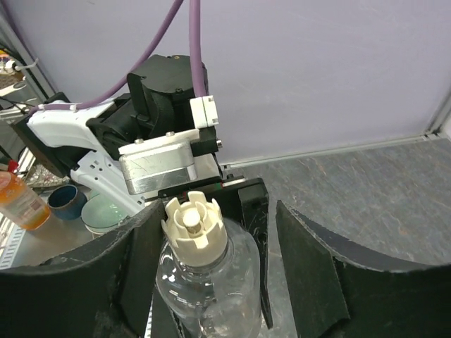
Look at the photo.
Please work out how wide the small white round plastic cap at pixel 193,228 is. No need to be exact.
about 29 mm
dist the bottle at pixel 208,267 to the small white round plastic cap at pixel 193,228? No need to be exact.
about 25 mm
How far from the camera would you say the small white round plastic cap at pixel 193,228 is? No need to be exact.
about 139 mm
